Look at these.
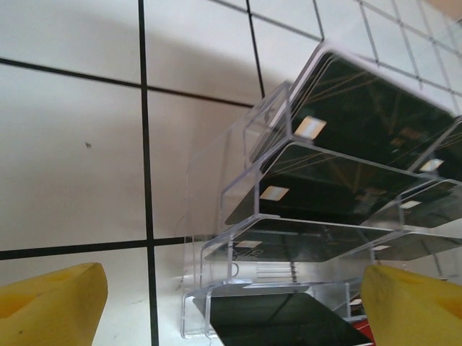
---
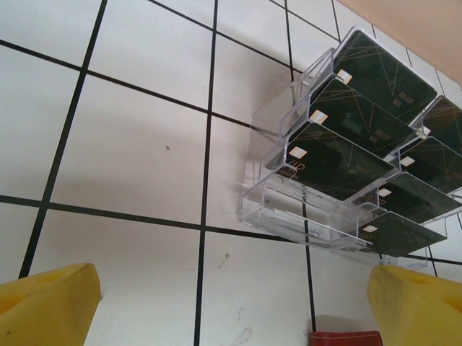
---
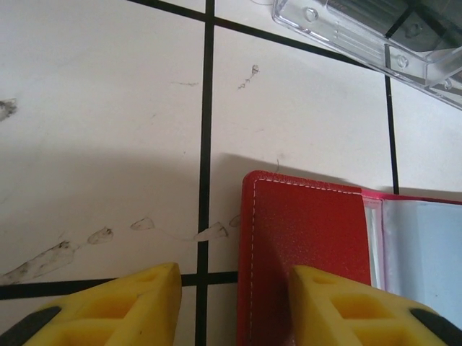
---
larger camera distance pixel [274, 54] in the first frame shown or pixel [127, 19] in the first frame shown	pixel [274, 54] in the first frame shown
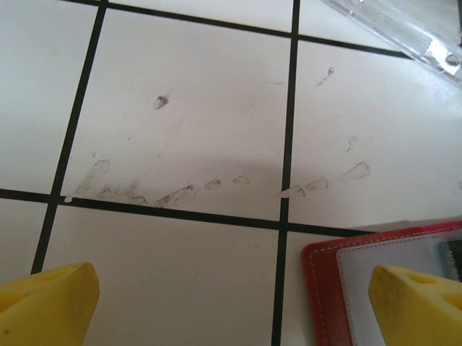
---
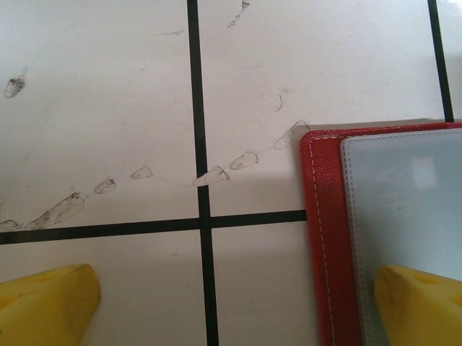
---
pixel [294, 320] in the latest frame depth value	9.9 cm
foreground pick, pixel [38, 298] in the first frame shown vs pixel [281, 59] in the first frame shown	pixel [38, 298] in the first frame shown
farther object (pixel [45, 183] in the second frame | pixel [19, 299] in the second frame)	pixel [45, 183] in the second frame
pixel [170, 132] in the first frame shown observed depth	18.7 cm
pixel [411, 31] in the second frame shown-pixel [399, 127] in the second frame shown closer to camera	pixel [399, 127] in the second frame shown
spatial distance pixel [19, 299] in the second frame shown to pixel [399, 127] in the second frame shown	23.6 cm
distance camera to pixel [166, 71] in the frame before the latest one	13.8 cm
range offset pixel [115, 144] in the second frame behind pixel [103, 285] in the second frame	3.2 cm
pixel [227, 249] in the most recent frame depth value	9.9 cm
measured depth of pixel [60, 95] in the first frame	15.9 cm
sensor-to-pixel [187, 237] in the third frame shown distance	9.9 cm
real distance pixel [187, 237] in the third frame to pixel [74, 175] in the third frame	4.1 cm
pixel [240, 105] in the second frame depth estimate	26.8 cm
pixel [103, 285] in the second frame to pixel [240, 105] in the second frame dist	18.5 cm
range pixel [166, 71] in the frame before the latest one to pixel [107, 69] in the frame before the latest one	2.8 cm
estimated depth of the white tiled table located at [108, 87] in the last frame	10.1 cm
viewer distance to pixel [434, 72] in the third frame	16.2 cm
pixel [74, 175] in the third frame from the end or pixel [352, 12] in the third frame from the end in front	pixel [74, 175] in the third frame from the end
